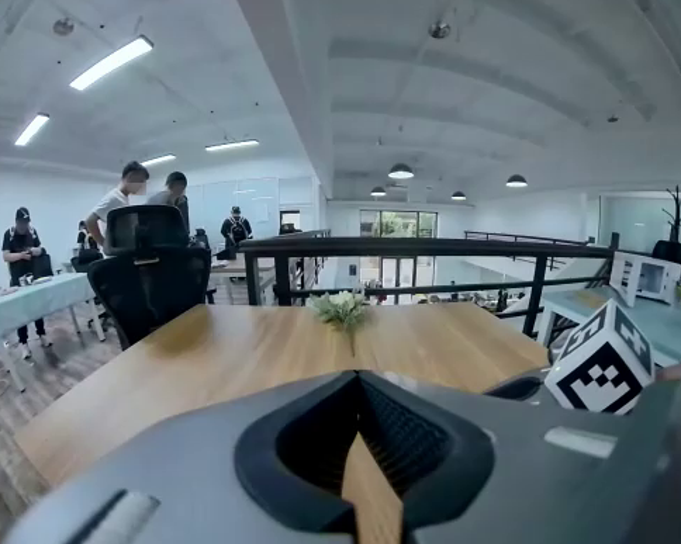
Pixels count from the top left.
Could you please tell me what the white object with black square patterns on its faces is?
A cube with printed markers.
Give the depth of the flower sprig at (x=342, y=311) relative to the camera.
Roughly 70.4 centimetres
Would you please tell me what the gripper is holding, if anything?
It doesn't appear to hold anything.
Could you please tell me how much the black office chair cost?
The photo can't show that.
